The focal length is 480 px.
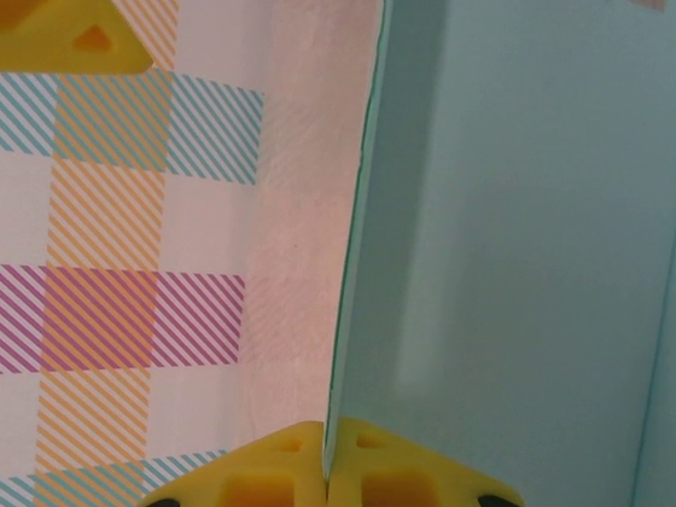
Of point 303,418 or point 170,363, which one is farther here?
point 170,363

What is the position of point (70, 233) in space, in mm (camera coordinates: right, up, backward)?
(-220, 16, -380)

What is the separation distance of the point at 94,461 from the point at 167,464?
0.064 meters

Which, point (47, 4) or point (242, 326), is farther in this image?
point (242, 326)

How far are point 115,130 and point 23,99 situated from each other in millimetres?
68

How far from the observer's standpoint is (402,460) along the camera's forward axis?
0.238ft

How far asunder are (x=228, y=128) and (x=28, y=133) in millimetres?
161

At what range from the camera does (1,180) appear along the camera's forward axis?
1.162 feet

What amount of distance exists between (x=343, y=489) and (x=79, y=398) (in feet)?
1.333

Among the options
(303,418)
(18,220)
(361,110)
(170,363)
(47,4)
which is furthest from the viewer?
(170,363)

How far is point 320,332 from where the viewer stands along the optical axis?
31.7cm

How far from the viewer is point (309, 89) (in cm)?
35.6

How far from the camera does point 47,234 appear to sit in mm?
372

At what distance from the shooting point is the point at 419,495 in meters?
0.071

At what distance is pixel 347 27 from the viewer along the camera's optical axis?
1.031 feet

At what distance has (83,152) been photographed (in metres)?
0.381

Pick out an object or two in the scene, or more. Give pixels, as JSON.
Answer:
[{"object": "pale-blue paper box blank", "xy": [523, 278]}]

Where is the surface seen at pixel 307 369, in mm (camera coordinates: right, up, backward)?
(-22, -81, -329)
